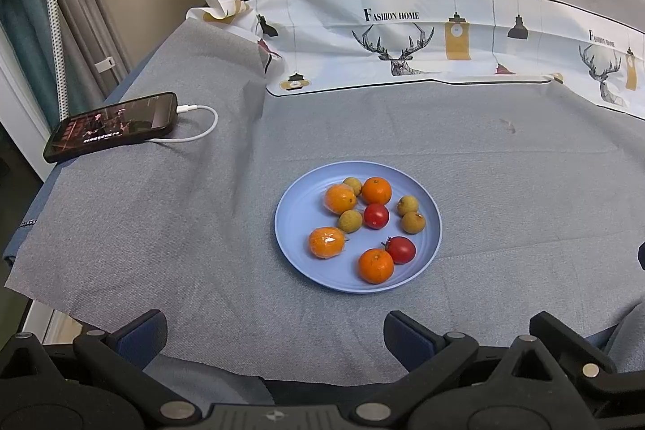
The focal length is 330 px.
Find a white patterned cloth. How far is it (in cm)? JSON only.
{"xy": [443, 46], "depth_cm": 60.6}
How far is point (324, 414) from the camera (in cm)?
5.9
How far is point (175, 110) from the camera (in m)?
0.331
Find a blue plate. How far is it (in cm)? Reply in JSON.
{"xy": [301, 211], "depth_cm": 41.6}
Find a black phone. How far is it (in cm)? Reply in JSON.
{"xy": [113, 126], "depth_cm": 31.9}
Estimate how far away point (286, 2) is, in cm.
58.4
